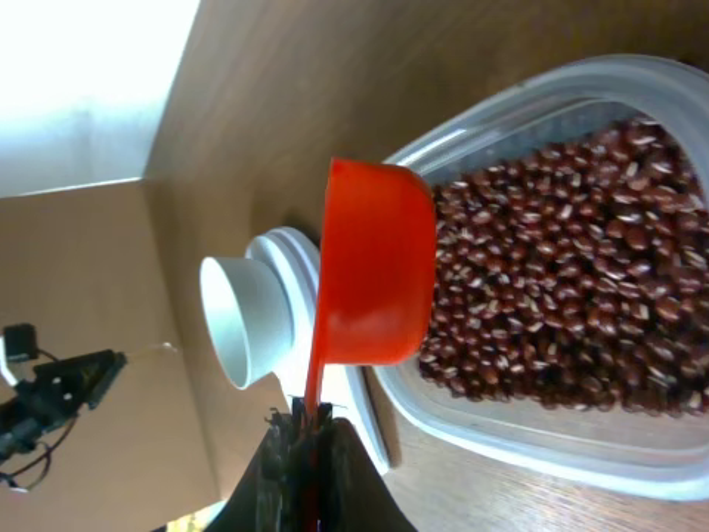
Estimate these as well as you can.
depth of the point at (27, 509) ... 95.5 centimetres
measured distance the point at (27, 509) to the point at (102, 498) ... 14.6 centimetres
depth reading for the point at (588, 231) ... 15.8 centimetres
